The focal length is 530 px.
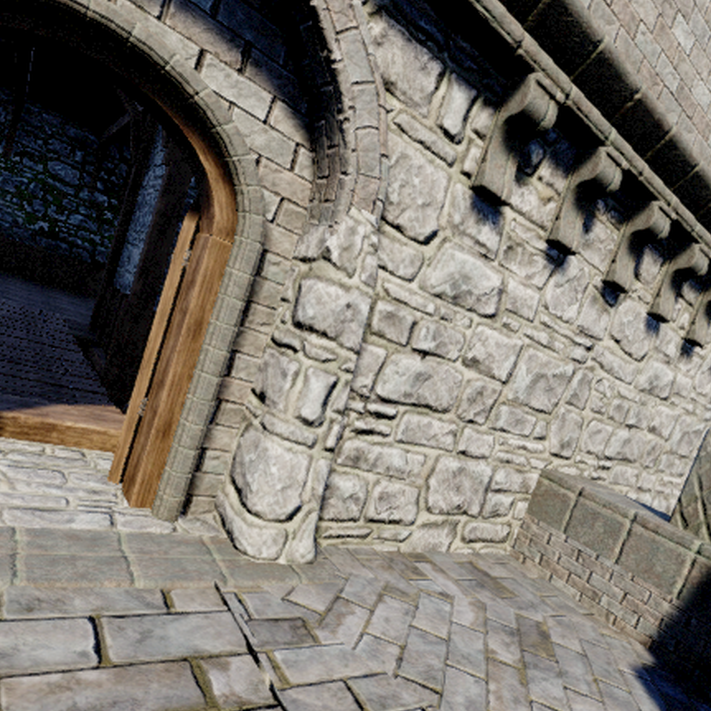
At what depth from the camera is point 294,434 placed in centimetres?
360

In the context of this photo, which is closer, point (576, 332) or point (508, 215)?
point (508, 215)

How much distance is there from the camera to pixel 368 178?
12.0 feet

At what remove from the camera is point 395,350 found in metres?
4.21

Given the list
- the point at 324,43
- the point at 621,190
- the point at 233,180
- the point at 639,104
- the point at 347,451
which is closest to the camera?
the point at 324,43

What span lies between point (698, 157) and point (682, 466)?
14.4ft

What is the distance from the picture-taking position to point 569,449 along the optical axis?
565 centimetres

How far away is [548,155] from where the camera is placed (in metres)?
4.59

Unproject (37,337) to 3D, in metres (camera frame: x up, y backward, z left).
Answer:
(0.18, -8.11, 4.41)

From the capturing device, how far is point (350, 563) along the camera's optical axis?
13.3 ft

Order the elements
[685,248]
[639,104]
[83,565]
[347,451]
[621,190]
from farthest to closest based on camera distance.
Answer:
[685,248], [621,190], [639,104], [347,451], [83,565]

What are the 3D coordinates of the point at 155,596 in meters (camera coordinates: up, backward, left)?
(-1.34, -2.93, 1.09)

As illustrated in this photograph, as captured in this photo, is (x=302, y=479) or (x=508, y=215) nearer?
(x=302, y=479)

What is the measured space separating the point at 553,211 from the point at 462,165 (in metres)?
1.13

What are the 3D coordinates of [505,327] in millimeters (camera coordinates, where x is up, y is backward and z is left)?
(243, -4755, -1381)

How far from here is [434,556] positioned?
4.74 metres

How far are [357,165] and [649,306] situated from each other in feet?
13.3

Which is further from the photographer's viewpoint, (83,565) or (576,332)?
(576,332)

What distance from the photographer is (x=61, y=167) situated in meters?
18.7

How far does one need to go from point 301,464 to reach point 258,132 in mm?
2219

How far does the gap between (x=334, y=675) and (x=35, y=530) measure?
1929 millimetres

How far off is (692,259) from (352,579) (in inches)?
194

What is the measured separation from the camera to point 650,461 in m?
6.64
